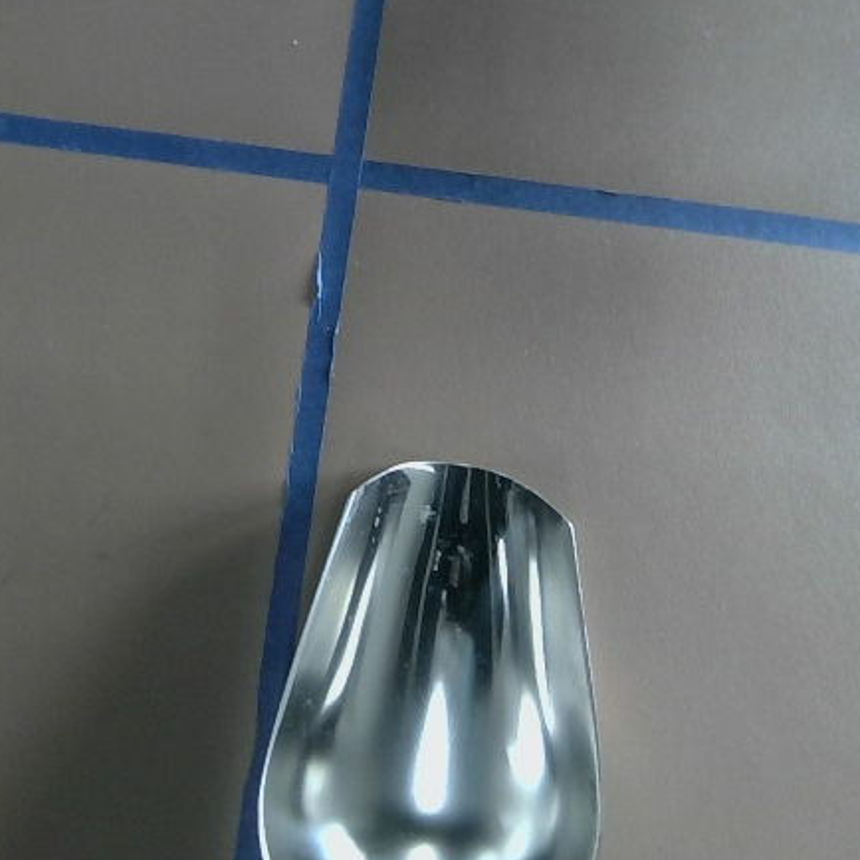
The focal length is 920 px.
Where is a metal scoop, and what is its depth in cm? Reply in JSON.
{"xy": [434, 694], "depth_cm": 27.5}
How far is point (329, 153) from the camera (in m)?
0.308
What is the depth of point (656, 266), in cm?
30.7
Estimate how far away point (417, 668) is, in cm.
27.6
